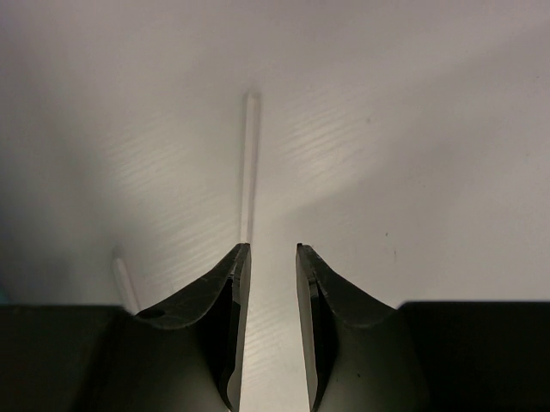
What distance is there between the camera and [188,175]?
0.638ft

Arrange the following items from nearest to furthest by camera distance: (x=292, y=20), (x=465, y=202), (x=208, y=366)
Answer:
(x=208, y=366) < (x=292, y=20) < (x=465, y=202)

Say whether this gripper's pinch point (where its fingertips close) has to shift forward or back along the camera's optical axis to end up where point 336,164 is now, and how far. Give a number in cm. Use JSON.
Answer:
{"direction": "forward", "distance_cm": 4.7}

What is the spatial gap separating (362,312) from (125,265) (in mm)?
169

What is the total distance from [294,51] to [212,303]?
5.93 inches

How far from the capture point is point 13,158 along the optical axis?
0.190m

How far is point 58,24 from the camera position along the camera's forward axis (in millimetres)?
178

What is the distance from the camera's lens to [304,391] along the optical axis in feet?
0.731

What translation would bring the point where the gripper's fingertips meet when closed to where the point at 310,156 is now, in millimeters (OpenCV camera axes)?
(22, -48, 45)

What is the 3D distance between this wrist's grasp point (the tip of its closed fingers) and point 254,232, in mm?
54

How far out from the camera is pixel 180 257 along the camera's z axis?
20.3cm

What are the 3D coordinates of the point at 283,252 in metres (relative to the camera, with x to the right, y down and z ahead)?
(0.007, 0.029, 0.204)

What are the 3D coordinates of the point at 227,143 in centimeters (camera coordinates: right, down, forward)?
(-2.5, -3.4, 19.2)

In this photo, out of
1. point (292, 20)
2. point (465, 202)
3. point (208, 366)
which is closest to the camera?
point (208, 366)

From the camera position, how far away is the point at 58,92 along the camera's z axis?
0.605ft

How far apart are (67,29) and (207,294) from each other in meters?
0.175

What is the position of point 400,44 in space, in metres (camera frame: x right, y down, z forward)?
(0.071, -0.088, 0.184)

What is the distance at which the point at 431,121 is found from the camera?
7.58 inches

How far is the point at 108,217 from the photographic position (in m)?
0.198

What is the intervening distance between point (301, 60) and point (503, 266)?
0.580ft

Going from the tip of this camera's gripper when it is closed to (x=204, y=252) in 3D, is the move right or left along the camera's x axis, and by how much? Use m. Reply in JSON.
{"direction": "left", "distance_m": 0.040}

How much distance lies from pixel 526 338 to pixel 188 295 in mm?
73

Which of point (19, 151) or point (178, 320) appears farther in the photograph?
point (19, 151)

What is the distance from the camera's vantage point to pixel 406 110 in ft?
0.627

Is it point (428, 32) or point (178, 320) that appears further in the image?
point (428, 32)

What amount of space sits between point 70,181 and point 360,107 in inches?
6.71

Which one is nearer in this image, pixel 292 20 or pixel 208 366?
pixel 208 366
